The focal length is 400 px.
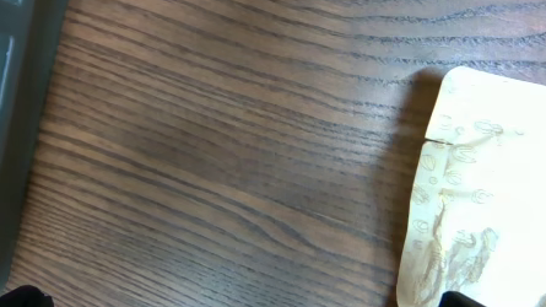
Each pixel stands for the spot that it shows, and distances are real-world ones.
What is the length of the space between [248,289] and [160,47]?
116 mm

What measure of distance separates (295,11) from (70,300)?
0.175 metres

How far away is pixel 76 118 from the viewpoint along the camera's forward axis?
178mm

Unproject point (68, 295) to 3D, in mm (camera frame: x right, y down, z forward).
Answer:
(-104, 72, 191)

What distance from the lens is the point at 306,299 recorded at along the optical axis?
18.1cm

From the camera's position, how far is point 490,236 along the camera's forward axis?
130 mm

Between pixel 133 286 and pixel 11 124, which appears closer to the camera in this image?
pixel 11 124

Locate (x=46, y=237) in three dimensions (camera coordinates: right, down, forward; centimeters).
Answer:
(-11.3, 4.2, 18.8)

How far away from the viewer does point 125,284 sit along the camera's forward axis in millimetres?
188

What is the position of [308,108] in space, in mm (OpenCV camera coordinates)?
(14, -19, 170)

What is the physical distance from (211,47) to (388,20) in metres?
0.072

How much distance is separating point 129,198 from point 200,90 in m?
0.061

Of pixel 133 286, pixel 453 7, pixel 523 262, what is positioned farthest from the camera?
pixel 133 286

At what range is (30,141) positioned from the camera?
17.3 centimetres

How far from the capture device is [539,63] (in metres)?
0.161

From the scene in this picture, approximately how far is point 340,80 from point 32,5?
119 millimetres

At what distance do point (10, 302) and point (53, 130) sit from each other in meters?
0.121

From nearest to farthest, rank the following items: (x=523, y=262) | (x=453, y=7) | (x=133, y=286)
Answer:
(x=523, y=262) < (x=453, y=7) < (x=133, y=286)

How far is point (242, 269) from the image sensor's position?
182 millimetres

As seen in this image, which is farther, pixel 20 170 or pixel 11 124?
pixel 20 170

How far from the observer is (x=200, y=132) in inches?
6.88

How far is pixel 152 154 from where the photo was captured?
17.8 cm
